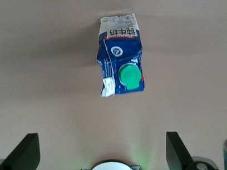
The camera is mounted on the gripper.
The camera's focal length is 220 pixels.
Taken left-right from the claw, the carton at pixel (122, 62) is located 1.9 cm to the right.
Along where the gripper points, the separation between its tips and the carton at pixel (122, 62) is 14.9 cm.
